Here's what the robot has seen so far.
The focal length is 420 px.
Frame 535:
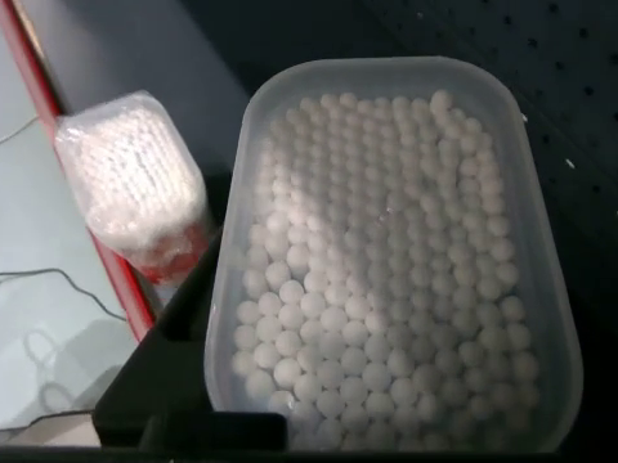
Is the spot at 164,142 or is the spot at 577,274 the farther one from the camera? Probably the spot at 577,274.
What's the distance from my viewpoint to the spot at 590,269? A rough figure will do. The camera is 300mm from the spot at 590,269.
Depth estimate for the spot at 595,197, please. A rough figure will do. It's about 282mm away.
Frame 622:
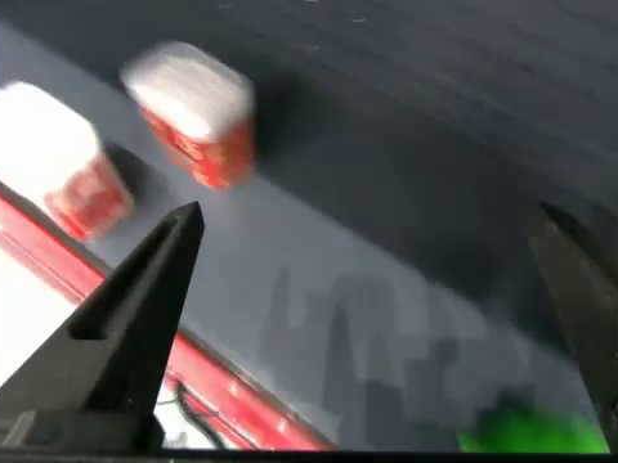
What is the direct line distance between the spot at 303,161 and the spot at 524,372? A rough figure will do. I get 242mm.
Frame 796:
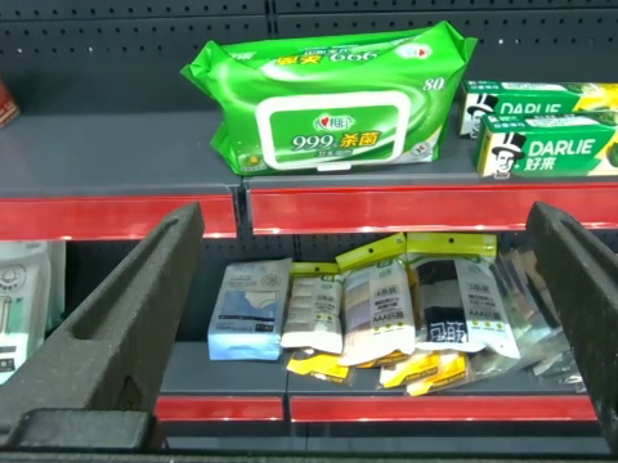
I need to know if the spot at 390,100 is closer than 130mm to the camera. no
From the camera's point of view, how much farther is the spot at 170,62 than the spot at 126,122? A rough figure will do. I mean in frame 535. The spot at 170,62 sits 144mm further back.
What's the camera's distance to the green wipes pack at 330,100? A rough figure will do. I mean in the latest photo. It's roughly 295mm from the lens.
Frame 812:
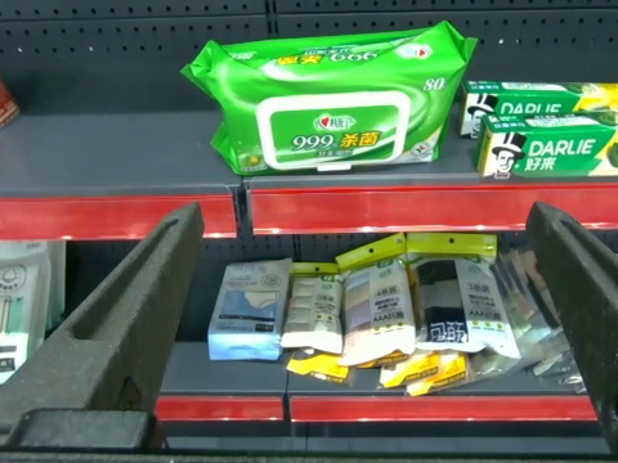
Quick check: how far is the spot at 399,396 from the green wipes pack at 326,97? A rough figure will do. ~512mm
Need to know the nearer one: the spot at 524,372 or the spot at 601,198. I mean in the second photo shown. the spot at 524,372
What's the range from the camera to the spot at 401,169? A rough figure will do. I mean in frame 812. Approximately 353mm.
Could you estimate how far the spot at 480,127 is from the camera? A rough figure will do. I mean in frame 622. Somewhere near 385mm.
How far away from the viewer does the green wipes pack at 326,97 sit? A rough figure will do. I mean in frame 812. Roughly 294mm.
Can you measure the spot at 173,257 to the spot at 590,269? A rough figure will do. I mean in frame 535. Roughly 289mm in a straight line.
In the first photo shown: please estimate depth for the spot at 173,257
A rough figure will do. Somewhere near 246mm.
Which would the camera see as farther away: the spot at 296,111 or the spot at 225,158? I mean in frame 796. The more distant is the spot at 225,158.
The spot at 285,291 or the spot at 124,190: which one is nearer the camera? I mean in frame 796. I'd say the spot at 124,190.
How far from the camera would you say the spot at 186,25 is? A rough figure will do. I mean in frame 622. Around 495mm.
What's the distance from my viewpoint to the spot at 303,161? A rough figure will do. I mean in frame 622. 380mm, roughly.
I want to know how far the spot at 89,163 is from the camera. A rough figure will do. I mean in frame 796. The spot at 89,163 sits about 412mm away.
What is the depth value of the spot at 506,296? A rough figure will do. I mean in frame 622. Looks like 315mm.
